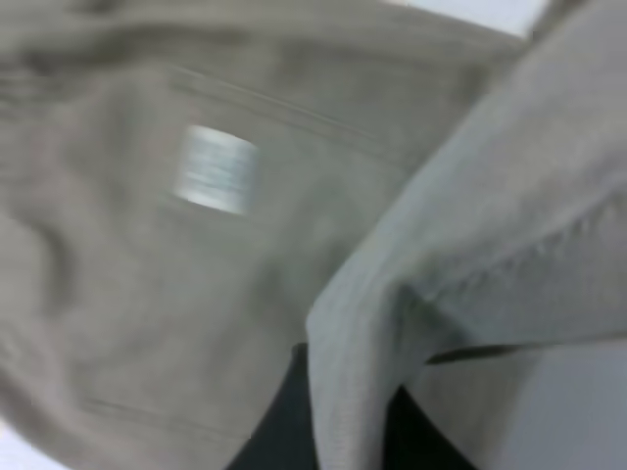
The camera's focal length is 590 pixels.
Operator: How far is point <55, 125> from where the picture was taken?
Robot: The depth is 27.4 cm.
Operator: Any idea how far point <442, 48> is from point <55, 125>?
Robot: Somewhere around 17.8 cm.
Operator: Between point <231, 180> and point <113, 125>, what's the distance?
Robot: Looks like 6.0 cm.
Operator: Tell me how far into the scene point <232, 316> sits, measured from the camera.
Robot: 26.4 cm, roughly.
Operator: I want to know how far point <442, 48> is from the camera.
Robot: Approximately 25.9 cm.
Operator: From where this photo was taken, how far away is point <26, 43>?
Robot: Depth: 26.7 cm.
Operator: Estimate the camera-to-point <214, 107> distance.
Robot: 26.7 cm from the camera.
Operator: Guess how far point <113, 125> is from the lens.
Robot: It's 27.1 cm away.
